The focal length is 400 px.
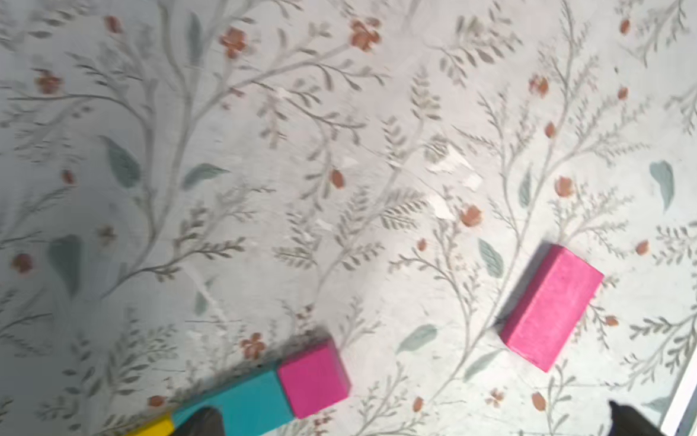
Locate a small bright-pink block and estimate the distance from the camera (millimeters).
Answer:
[315, 377], 226 millimeters

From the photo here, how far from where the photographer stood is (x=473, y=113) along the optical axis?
0.728 ft

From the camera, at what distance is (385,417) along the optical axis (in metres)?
0.238

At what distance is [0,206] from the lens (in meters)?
0.262

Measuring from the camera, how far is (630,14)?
0.206 meters

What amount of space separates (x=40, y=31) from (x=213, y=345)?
7.64 inches

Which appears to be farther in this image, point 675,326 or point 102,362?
point 102,362

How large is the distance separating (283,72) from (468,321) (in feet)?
0.568

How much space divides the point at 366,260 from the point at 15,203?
0.663 feet

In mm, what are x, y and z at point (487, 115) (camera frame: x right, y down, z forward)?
(82, -56, 221)

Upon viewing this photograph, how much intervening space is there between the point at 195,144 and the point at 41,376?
6.00 inches

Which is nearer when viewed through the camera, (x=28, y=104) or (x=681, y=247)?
(x=681, y=247)

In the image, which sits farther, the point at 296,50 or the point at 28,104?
the point at 28,104

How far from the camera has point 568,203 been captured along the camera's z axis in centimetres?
21.7

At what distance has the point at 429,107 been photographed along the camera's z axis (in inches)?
8.88

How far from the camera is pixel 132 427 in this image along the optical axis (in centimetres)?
25.8

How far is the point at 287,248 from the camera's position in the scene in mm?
241

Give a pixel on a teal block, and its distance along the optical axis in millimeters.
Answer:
(255, 406), 232 millimeters

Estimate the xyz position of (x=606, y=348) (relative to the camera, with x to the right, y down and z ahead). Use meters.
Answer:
(0.153, 0.073, 0.218)
